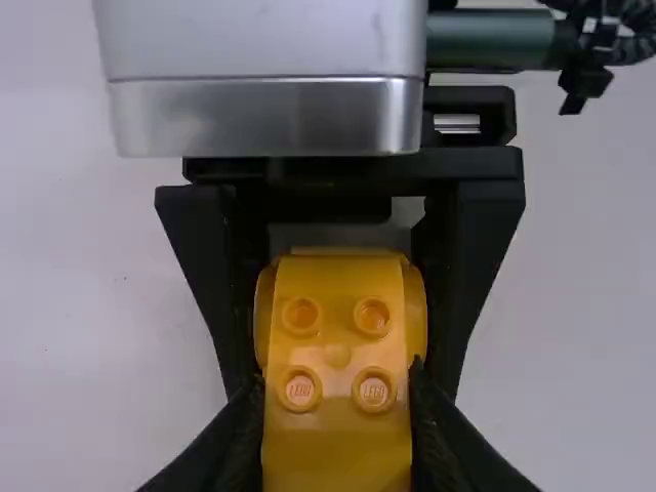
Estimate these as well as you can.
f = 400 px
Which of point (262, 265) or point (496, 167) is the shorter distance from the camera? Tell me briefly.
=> Comparing how far point (262, 265) and point (496, 167) are from the camera, the nearer is point (496, 167).
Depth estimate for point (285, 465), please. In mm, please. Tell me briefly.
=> Point (285, 465) sits 83 mm from the camera.
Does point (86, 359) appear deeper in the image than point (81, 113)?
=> nope
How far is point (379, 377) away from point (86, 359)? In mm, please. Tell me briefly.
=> Straight-line distance, point (379, 377) to point (86, 359): 125 mm.
